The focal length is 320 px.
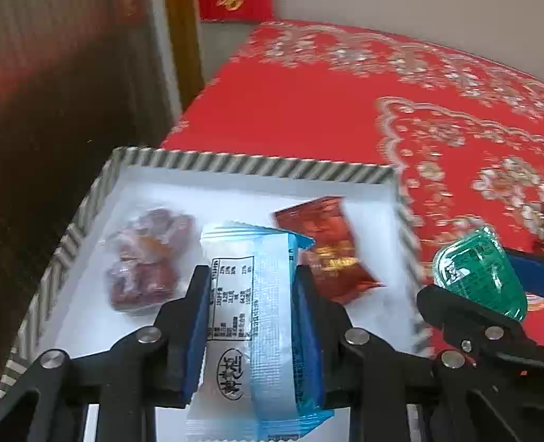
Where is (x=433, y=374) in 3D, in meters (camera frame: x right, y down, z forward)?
(0.043, 0.041, 0.070)

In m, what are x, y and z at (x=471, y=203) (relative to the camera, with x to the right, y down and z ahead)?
(0.187, -0.013, 0.261)

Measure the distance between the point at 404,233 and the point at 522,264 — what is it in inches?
3.64

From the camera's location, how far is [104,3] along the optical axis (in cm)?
38.6

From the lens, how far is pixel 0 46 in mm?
233

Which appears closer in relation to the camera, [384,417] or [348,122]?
[384,417]

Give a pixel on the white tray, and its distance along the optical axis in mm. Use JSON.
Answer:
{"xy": [255, 166], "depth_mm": 237}

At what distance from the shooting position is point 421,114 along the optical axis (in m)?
0.352

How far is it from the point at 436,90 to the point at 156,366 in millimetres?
479

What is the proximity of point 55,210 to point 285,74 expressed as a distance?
1.300ft

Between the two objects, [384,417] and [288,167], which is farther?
[288,167]

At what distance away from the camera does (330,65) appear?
430 millimetres

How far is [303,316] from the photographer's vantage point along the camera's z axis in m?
0.097

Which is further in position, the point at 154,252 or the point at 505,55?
the point at 505,55

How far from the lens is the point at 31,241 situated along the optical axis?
36.8cm

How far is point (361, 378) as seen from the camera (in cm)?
6.8

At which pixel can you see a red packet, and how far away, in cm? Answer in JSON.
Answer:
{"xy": [327, 249], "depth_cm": 19.4}

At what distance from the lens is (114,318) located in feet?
0.604

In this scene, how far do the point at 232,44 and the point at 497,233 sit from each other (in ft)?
2.151
